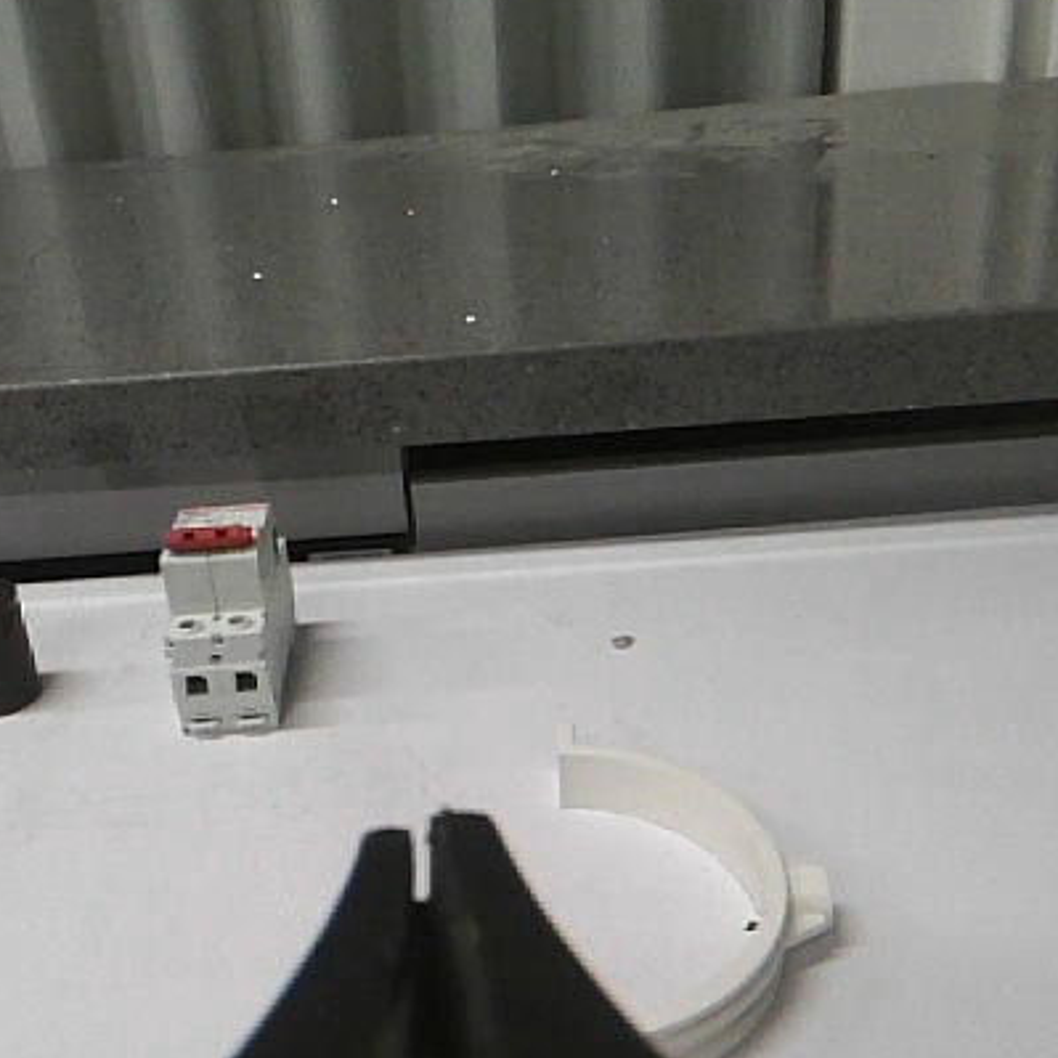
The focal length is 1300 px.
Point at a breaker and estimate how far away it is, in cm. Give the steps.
Position in the image: (226, 555)
Endpoints: (222, 508), (236, 731)
Apparent size = √((236 - 222)² + (731 - 508)²) = 223 px
Physical size ≈ 8.2 cm
Depth = focal length · physical size / apparent size = 1300 · 8.2 / 223 = 47.8 cm
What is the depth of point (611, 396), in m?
0.55
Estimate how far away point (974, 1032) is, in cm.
32.8
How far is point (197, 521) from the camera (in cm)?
48.0
